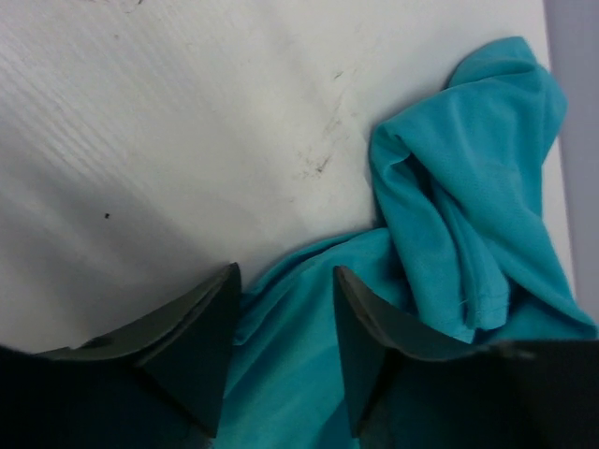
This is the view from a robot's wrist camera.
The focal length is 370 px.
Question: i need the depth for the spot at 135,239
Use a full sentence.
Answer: Along the camera's viewing axis, the spot at 135,239 is 0.124 metres out.

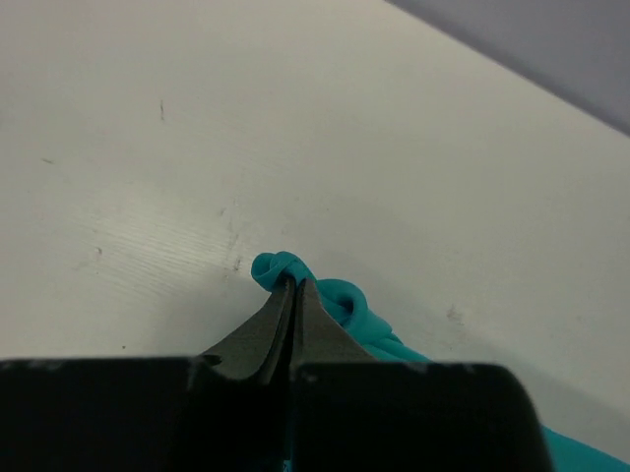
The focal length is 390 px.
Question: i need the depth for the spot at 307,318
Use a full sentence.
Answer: Along the camera's viewing axis, the spot at 307,318 is 0.100 metres out.

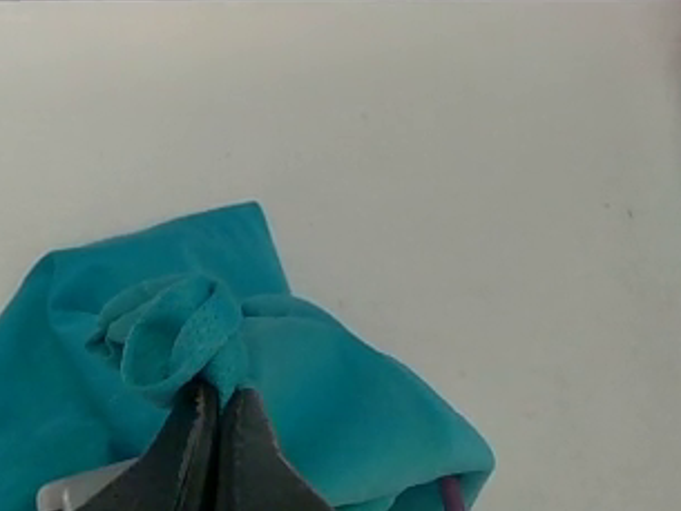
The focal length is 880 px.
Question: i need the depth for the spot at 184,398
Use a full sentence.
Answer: Along the camera's viewing axis, the spot at 184,398 is 0.134 metres out.

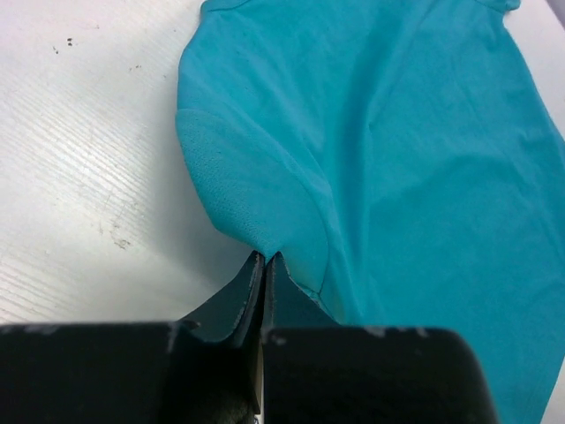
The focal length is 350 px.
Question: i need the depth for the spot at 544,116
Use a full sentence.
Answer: Along the camera's viewing axis, the spot at 544,116 is 0.445 metres out.

